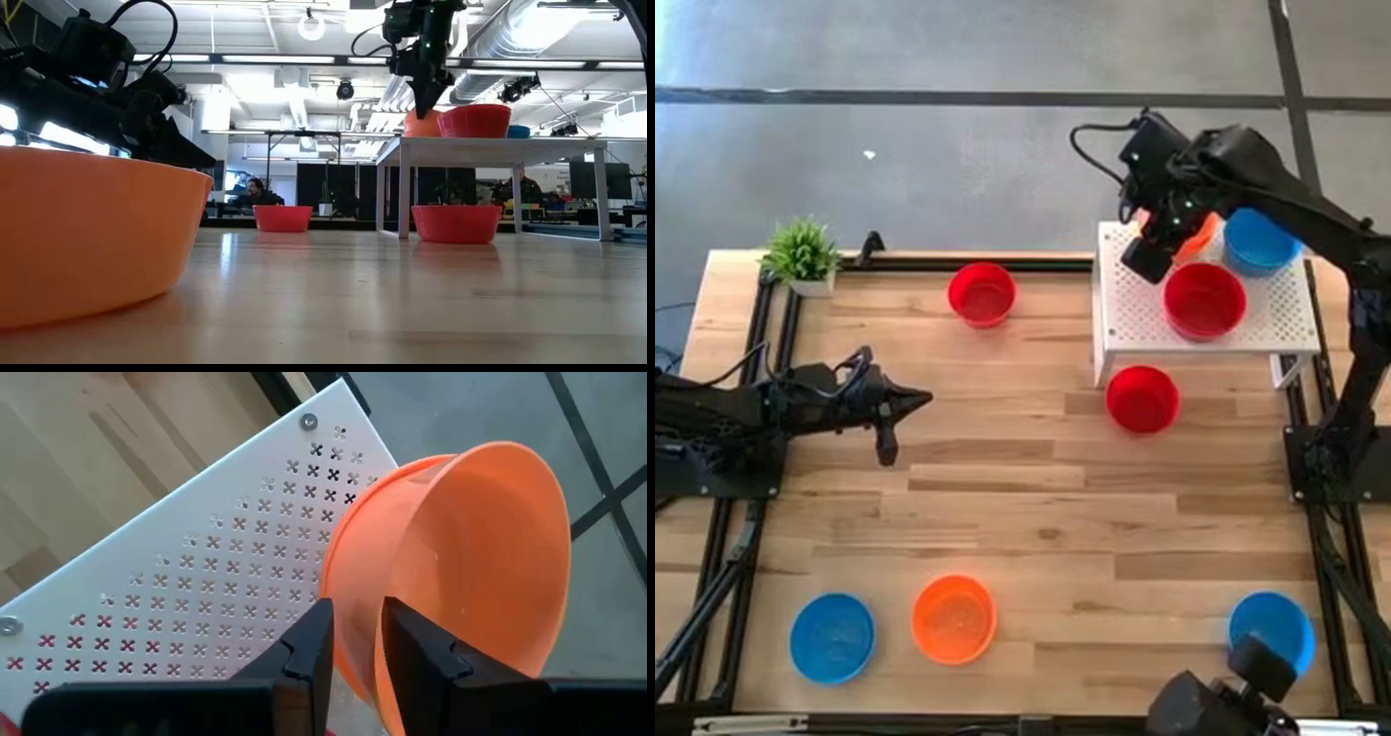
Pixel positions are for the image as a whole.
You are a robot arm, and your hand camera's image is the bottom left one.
**I'd like the distance from the camera to the orange bowl at (456, 574). Answer in a sentence.**
The z-distance from the camera to the orange bowl at (456, 574) is 177 mm.

**The point at (536, 503) is how far from the camera? Answer in a sentence.**
The point at (536, 503) has a depth from the camera of 145 mm.

**the point at (10, 542) further than 500 mm from cam**
No

